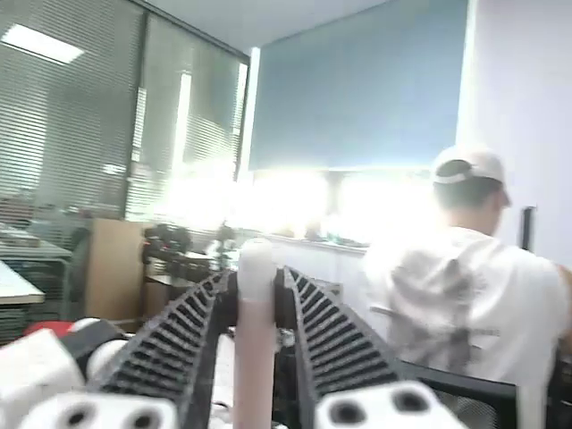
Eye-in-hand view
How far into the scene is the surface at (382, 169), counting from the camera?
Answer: Measured from the camera, the surface at (382, 169) is 8.0 feet away.
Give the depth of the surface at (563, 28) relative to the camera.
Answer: The distance from the camera to the surface at (563, 28) is 6.1 feet.
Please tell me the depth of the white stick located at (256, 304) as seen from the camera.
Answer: The estimated depth of the white stick located at (256, 304) from the camera is 0.4 feet.
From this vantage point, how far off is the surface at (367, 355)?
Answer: Along the camera's viewing axis, the surface at (367, 355) is 0.3 feet out.
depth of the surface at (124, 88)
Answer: The camera is separated from the surface at (124, 88) by 8.9 feet.
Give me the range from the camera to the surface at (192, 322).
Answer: The depth of the surface at (192, 322) is 0.3 feet.
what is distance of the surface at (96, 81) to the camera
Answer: The surface at (96, 81) sits 8.5 feet from the camera.
